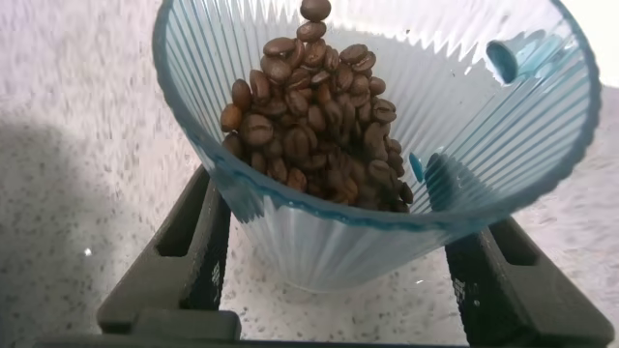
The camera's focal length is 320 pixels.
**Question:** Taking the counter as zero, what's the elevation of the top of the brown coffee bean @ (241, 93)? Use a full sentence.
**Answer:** Measured up from the counter, the highest point of the brown coffee bean @ (241, 93) is at 103 mm.

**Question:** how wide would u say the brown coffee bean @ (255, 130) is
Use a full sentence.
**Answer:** Measured across, the brown coffee bean @ (255, 130) comes to 11 mm.

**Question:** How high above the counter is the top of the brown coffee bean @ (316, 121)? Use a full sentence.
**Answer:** The top of the brown coffee bean @ (316, 121) is 101 mm above the counter.

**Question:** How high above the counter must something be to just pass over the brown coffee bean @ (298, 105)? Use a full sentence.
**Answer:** The top of the brown coffee bean @ (298, 105) is 103 mm above the counter.

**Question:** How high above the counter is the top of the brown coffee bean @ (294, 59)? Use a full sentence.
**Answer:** Measured up from the counter, the highest point of the brown coffee bean @ (294, 59) is at 106 mm.

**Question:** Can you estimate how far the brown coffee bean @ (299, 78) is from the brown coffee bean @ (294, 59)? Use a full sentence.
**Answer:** The real-world distance between the brown coffee bean @ (294, 59) and the brown coffee bean @ (299, 78) is approximately 8 mm.

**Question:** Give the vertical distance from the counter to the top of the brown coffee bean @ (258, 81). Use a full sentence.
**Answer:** Measured up from the counter, the highest point of the brown coffee bean @ (258, 81) is at 103 mm.

